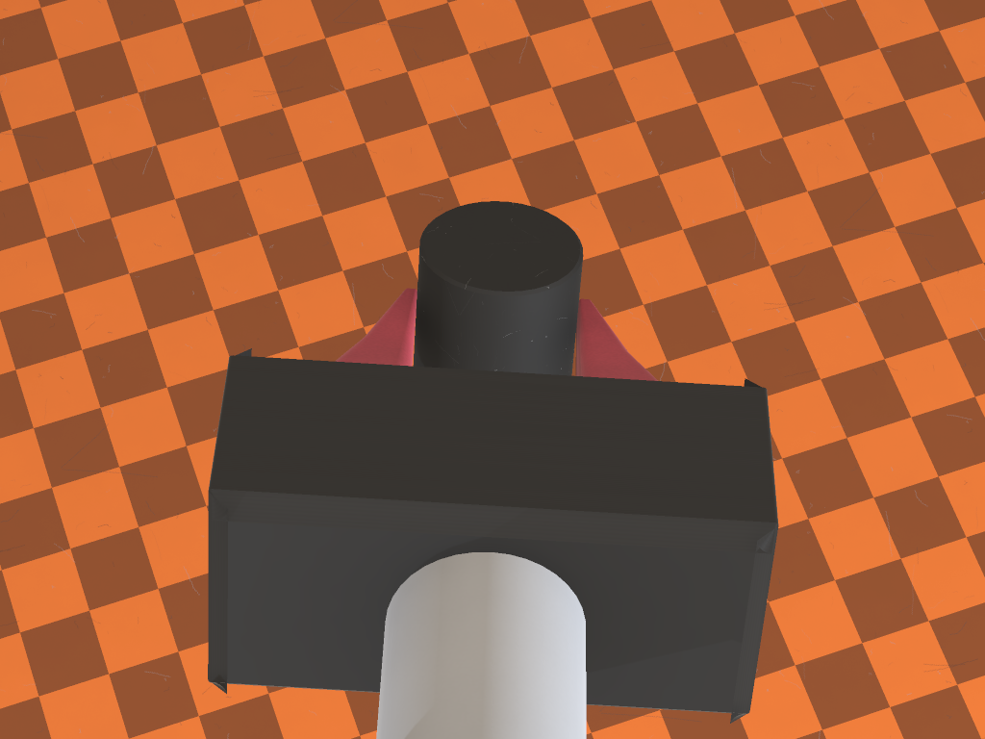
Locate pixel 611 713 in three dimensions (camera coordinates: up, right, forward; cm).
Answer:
(-20.2, 7.0, 172.4)

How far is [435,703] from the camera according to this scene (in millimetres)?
612

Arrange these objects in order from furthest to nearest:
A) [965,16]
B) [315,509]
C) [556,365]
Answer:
[965,16]
[556,365]
[315,509]

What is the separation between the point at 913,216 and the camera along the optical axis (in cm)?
187.7

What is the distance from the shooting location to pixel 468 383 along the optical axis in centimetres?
68.5

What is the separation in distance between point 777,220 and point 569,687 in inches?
49.98

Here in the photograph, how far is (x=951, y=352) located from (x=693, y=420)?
1179 millimetres

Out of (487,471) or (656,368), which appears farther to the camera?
(656,368)

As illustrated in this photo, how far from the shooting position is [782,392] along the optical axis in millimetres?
1820

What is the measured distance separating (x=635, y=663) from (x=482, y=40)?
1301 mm

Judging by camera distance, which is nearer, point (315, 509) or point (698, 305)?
point (315, 509)

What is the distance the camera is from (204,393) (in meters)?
1.821

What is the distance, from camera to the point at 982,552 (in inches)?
69.68

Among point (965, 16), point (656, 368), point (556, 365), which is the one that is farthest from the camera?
point (965, 16)

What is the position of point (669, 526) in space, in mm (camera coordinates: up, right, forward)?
(-35, 39, 650)

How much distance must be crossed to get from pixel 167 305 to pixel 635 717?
15.69 inches

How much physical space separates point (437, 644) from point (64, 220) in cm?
128.7

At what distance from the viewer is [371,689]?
67.8 centimetres

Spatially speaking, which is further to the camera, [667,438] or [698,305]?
[698,305]

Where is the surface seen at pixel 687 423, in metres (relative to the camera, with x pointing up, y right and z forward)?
(-0.013, 0.045, 0.677)

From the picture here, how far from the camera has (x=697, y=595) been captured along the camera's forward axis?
658 millimetres

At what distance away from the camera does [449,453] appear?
2.177ft

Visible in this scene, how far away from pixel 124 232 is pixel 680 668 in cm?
124.4
